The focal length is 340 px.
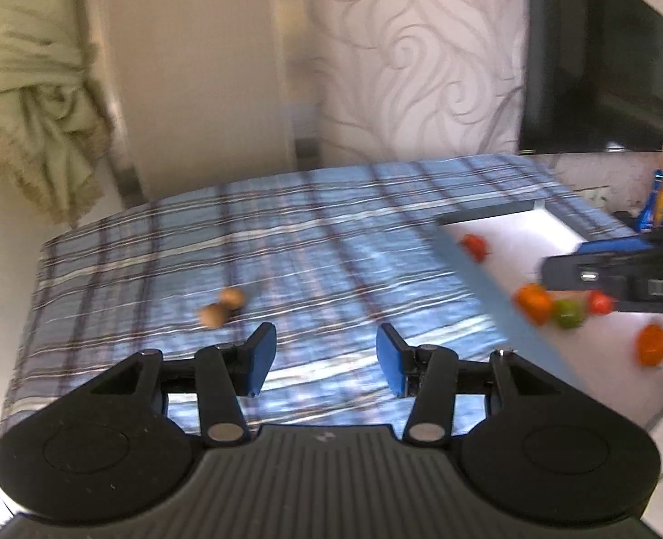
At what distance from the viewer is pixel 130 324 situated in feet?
1.024

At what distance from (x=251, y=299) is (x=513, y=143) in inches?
29.77

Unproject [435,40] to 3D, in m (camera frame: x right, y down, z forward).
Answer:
(0.215, -0.459, 0.554)

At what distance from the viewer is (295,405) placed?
0.790 feet

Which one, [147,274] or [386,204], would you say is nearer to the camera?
[147,274]

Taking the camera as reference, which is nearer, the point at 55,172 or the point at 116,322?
the point at 116,322

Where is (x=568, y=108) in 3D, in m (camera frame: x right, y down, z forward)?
(0.584, -0.384, 0.615)

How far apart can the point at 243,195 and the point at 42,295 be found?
34.5cm

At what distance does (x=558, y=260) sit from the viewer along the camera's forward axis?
165mm

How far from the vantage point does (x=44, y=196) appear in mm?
366

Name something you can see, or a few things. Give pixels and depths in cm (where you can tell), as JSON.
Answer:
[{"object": "green fruit", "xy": [567, 313], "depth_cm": 24.8}, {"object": "blue bottle", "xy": [652, 207]}, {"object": "plaid bedspread", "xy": [282, 248], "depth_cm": 40.3}]

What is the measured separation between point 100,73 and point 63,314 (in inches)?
15.55

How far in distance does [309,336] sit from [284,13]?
484mm

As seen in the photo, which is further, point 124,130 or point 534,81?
point 534,81

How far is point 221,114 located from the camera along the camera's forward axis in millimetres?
516

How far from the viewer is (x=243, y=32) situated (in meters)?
0.440

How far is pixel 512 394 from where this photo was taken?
0.067 metres

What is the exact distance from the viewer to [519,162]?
22.19 inches
